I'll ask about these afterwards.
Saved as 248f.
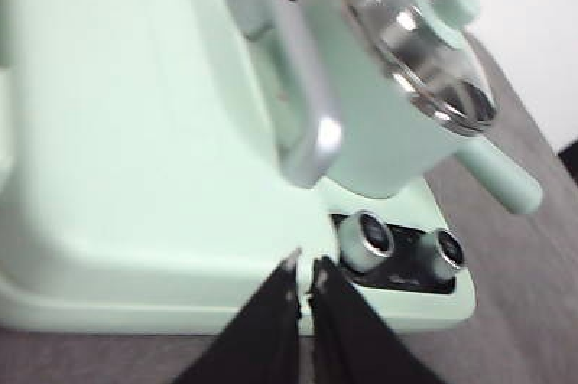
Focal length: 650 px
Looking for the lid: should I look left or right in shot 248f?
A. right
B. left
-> A.
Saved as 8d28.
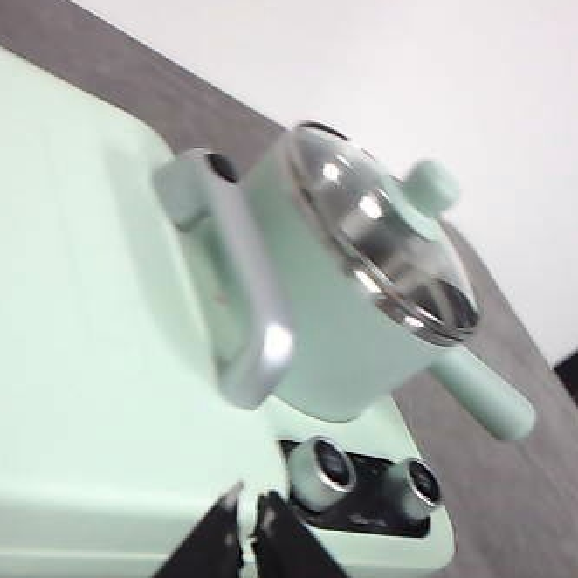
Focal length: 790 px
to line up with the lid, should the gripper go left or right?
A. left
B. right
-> B.
